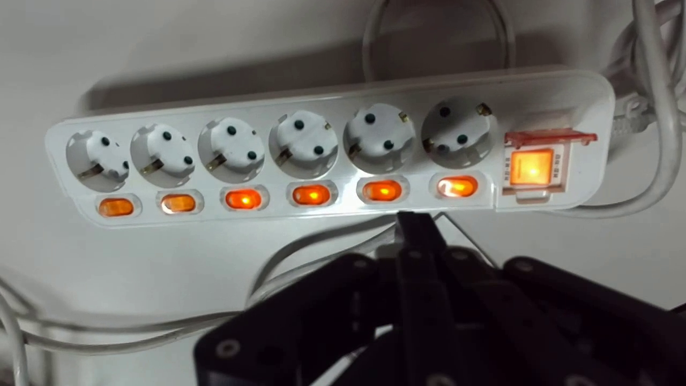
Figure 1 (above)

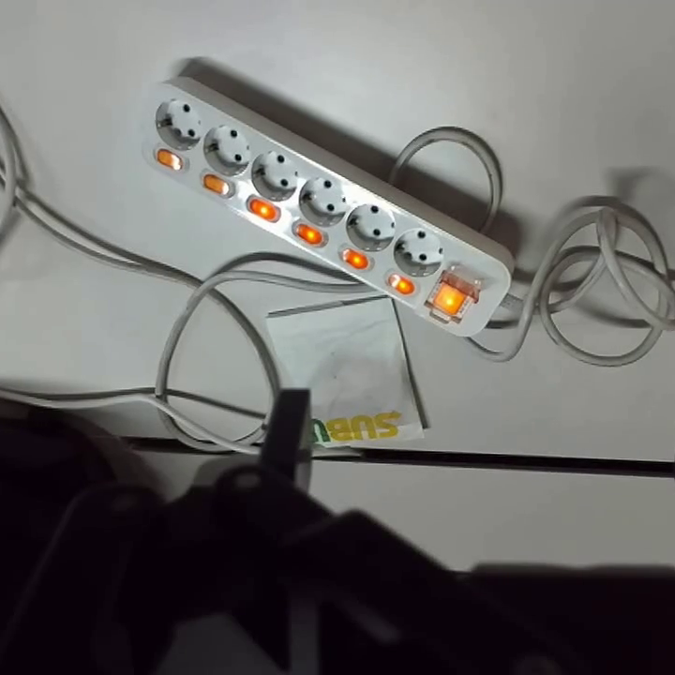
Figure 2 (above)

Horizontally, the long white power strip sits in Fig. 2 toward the left.
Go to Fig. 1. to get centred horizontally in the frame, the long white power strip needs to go left.
